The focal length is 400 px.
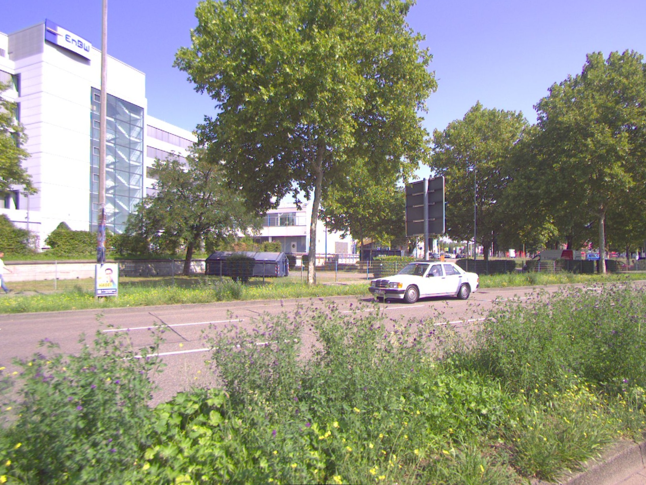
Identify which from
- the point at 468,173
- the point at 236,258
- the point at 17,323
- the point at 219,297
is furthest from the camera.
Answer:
the point at 468,173

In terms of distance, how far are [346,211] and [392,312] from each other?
33379 mm

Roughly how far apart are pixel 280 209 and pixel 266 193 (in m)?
58.5

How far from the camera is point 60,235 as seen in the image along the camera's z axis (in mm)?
26911

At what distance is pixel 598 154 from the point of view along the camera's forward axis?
2420 centimetres

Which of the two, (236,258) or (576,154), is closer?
(236,258)

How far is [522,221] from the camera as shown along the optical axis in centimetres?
3370

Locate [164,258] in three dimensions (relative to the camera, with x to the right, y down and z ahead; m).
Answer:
(-13.48, 1.26, 33.93)

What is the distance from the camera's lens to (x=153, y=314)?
9.92 meters

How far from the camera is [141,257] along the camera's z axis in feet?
104

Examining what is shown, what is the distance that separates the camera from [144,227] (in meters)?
27.0

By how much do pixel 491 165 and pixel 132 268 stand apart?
30416mm

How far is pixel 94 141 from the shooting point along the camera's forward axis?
1148cm

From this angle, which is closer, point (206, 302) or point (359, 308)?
point (359, 308)

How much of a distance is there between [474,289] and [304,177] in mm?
8140

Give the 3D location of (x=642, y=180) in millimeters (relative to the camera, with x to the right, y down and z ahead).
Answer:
(21013, -3900, 26048)

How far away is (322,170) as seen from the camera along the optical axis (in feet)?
57.7

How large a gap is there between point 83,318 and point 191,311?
7.94 ft

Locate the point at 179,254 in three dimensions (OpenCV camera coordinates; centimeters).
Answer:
(-1308, 102, 3612)

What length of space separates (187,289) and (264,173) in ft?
26.2

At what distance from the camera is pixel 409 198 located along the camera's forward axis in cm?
2076

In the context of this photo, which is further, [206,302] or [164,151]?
[164,151]

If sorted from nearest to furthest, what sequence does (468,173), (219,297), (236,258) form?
(219,297)
(236,258)
(468,173)
